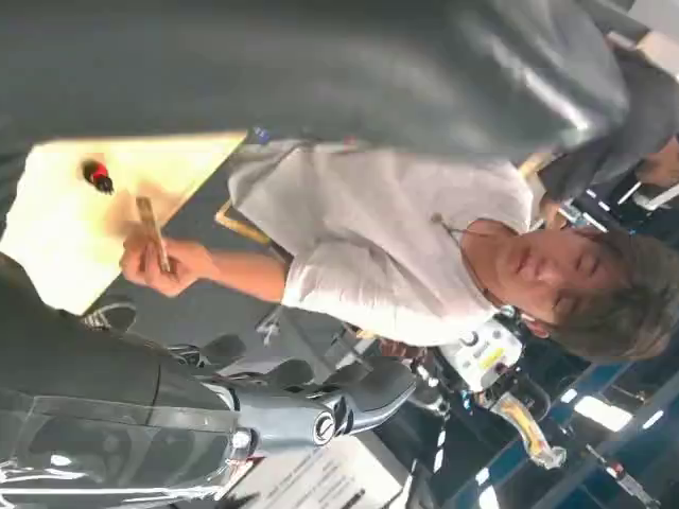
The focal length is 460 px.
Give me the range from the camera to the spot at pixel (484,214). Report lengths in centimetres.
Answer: approx. 86.0 centimetres
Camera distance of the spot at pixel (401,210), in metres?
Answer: approx. 0.854 metres
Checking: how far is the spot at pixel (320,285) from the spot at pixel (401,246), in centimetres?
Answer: approx. 16.4 centimetres
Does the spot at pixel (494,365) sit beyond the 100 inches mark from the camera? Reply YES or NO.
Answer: NO
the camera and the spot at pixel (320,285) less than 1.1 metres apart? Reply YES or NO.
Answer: YES
